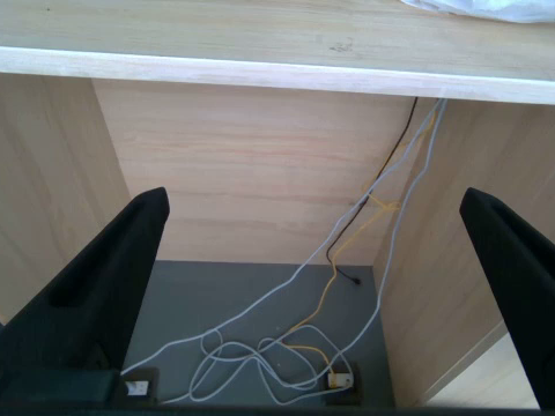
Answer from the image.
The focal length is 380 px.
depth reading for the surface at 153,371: 1072mm
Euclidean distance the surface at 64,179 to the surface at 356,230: 774mm
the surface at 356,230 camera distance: 1166mm
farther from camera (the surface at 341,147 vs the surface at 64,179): the surface at 341,147
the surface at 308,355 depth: 1108mm
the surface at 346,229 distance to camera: 1167mm
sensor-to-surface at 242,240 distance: 1215mm
